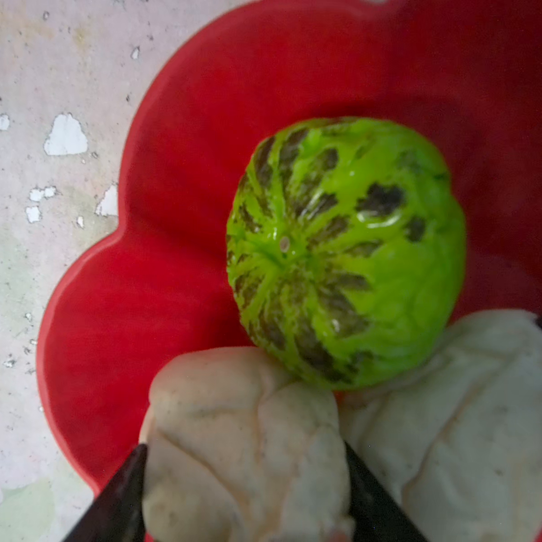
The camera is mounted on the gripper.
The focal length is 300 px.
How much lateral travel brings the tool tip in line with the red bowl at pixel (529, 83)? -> Right by 0.088 m
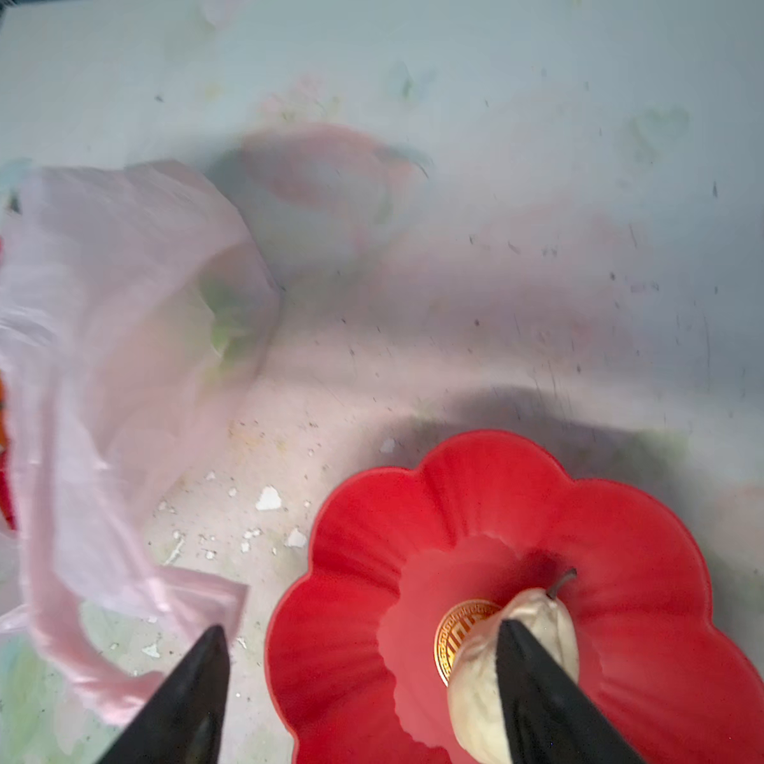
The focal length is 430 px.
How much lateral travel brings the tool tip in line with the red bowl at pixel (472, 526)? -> Right by 0.079 m
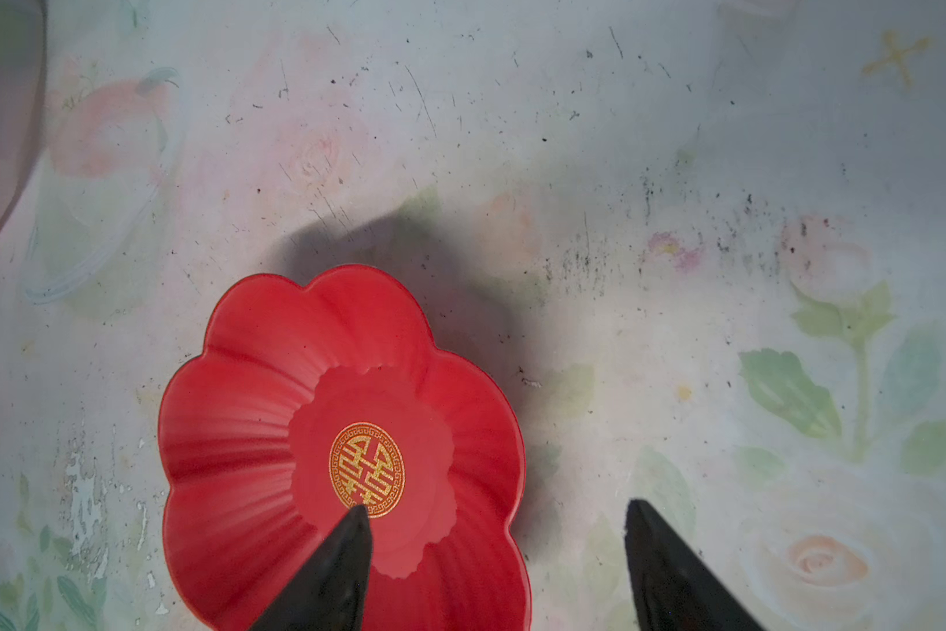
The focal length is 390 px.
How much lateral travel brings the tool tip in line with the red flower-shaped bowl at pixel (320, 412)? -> Left by 0.121 m
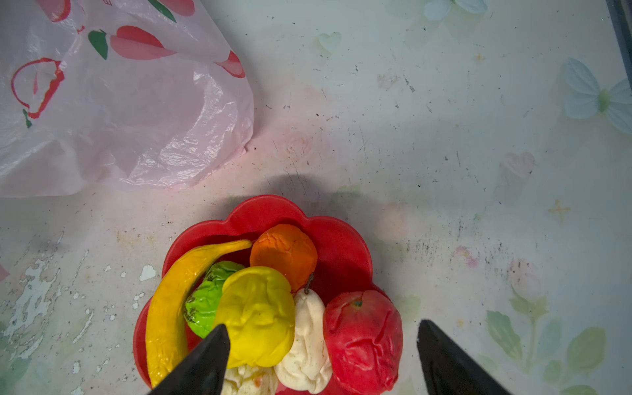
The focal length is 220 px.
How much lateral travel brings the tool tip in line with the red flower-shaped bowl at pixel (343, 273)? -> Right by 0.026 m
